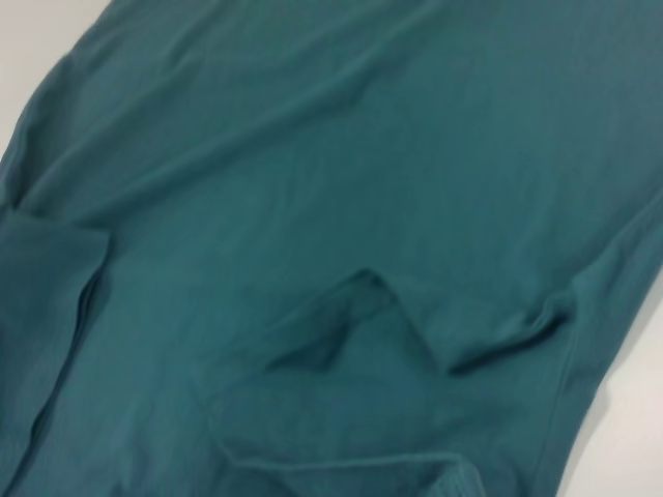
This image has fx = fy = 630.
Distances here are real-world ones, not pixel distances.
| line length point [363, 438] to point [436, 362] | 5 centimetres. |
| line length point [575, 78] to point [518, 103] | 4 centimetres. |
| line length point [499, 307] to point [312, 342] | 10 centimetres. |
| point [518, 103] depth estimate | 40 centimetres. |
